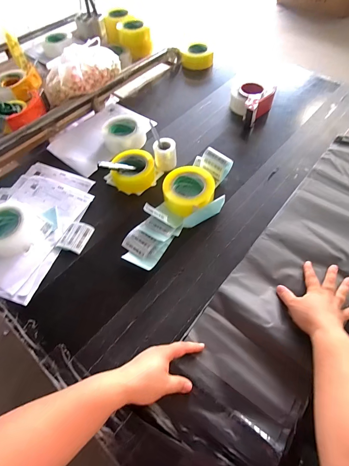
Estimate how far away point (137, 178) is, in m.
0.696
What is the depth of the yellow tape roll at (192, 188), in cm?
67.0
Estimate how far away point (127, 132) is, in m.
0.786
